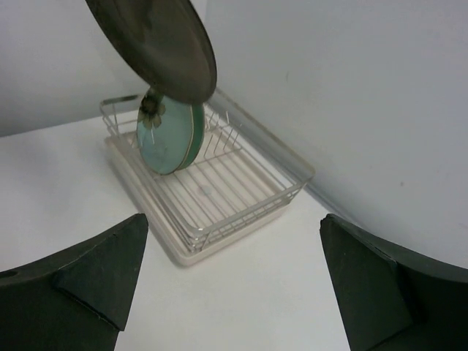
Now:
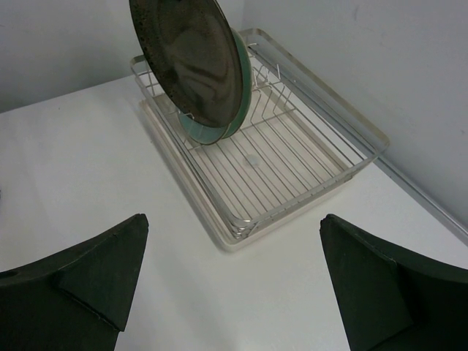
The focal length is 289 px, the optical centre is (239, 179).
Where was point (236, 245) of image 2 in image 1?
[191, 258]
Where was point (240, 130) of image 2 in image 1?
[195, 164]
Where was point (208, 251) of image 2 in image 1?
[166, 266]
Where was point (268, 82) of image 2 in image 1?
[219, 125]
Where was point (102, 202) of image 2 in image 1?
[66, 226]
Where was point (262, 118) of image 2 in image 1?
[214, 155]
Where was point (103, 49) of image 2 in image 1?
[70, 93]
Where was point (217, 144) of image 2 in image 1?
[175, 174]
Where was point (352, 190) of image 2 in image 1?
[290, 213]
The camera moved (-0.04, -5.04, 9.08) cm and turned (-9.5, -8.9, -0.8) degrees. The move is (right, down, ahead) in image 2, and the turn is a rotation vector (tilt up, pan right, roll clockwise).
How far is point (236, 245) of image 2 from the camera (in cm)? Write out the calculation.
In image 1: (191, 258)
Lens distortion: small
Corrected for the turn = (191, 258) rotated by (9.5, 8.9, 0.8) degrees = (236, 207)
Disparity in y = 207 - 245 = -38 px
Pixels from centre = 207 - 179 = 28 px
Depth = (focal length · move down - pixels from centre · move ahead) / disparity = (289 · (-5.04) - 28 · 9.08) / (-38) = (-1456.56 - 254.24) / (-38) = -1710.8 / (-38) = 45.0 cm
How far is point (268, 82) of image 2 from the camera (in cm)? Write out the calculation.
In image 1: (219, 125)
Lens distortion: small
Corrected for the turn = (219, 125) rotated by (9.5, 8.9, 0.8) degrees = (265, 73)
Disparity in y = 73 - 82 = -9 px, too small to triangulate
Depth by eye ≈ 70.7 cm
